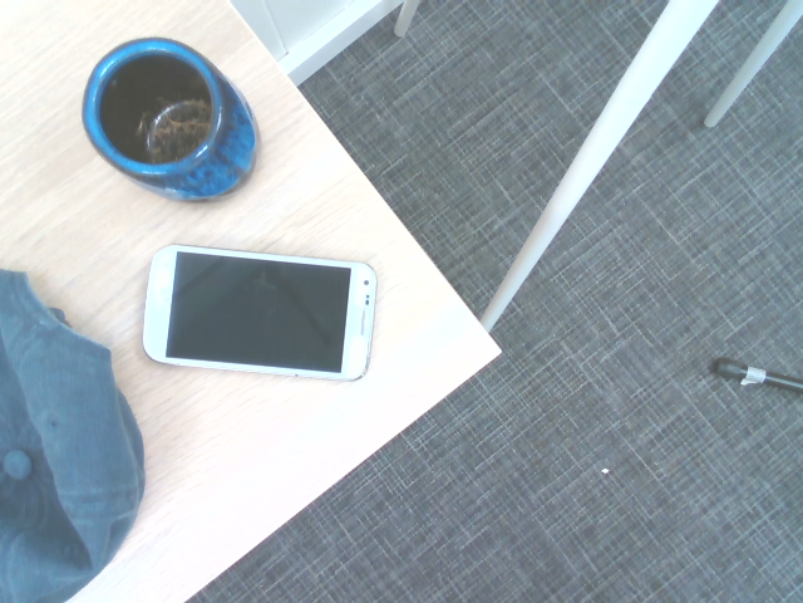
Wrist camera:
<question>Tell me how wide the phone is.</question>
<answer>Roughly 6.7 centimetres.</answer>
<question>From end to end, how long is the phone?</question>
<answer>Roughly 12.8 centimetres.</answer>
